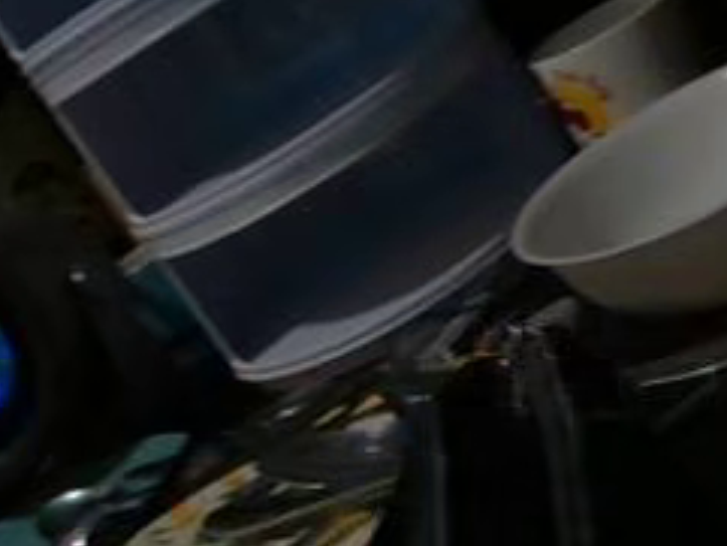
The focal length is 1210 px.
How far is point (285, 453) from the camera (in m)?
0.44
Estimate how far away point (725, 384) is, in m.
0.36
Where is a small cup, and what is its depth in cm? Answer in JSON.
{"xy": [622, 55], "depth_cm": 57.0}
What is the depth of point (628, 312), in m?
0.44
